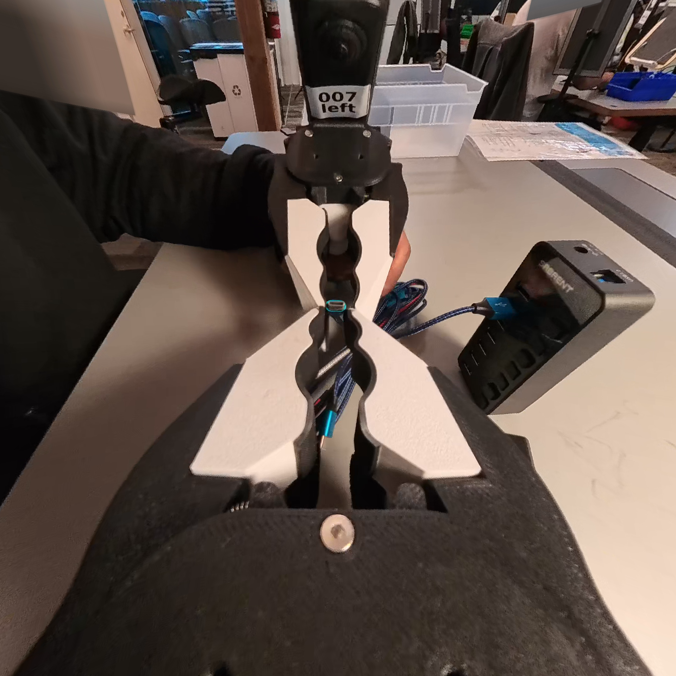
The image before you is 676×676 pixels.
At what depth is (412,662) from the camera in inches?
1.50

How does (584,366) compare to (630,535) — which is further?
(584,366)

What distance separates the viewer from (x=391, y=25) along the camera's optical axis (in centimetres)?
401.3

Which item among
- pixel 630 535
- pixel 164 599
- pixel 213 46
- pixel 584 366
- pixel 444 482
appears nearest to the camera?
pixel 164 599

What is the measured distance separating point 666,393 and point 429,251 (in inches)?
8.98

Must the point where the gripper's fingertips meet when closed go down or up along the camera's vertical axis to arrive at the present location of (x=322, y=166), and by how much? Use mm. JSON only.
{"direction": "up", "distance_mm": 102}

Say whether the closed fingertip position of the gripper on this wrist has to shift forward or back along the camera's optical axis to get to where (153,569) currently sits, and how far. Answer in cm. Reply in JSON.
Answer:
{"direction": "back", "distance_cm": 10.8}

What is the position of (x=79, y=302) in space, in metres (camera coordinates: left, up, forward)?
(0.230, 0.031, 0.251)

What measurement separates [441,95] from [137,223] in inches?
18.81

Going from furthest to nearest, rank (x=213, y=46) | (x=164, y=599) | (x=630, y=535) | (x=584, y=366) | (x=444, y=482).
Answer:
(x=213, y=46) → (x=584, y=366) → (x=630, y=535) → (x=444, y=482) → (x=164, y=599)

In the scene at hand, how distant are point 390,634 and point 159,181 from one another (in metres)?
0.383

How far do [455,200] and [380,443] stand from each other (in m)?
0.434

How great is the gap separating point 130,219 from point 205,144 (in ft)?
12.383

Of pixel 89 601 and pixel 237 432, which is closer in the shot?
pixel 89 601

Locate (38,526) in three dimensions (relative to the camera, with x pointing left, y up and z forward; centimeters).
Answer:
(16.5, -10.4, 15.6)

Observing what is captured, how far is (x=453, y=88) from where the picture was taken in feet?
1.433

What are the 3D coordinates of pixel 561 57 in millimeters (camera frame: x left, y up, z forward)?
(-1160, 1456, 1475)

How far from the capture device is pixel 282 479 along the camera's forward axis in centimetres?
7.0

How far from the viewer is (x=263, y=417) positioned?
0.254 feet

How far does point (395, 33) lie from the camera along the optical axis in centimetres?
333.1

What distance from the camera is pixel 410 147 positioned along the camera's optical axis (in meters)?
0.504

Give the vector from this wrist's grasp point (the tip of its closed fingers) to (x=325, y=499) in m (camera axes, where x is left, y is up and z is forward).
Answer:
(0.006, -0.107, 0.010)

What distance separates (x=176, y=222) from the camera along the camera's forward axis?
318 mm

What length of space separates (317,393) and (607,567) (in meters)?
0.172

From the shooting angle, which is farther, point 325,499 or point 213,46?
point 213,46

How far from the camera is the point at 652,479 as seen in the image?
17.0cm

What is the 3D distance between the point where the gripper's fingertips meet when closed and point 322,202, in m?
0.094
